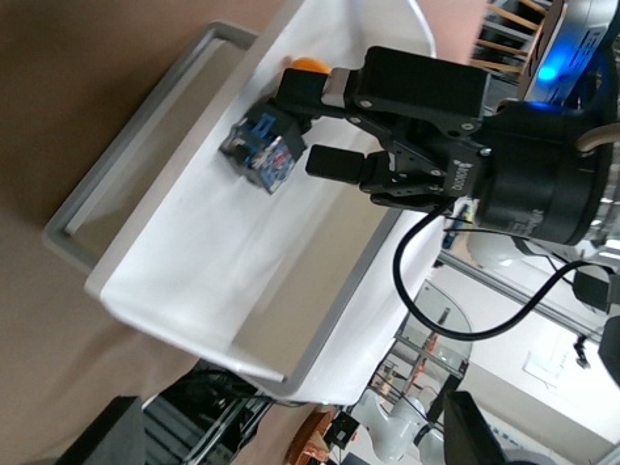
Is the drawer at (168, 273) or is the spot at (54, 332) the farther one from the camera? The spot at (54, 332)
camera to the button at (261, 148) distance pls About 30.0 centimeters
What's the distance to the spot at (155, 114) from the camera position? About 51.5 centimeters
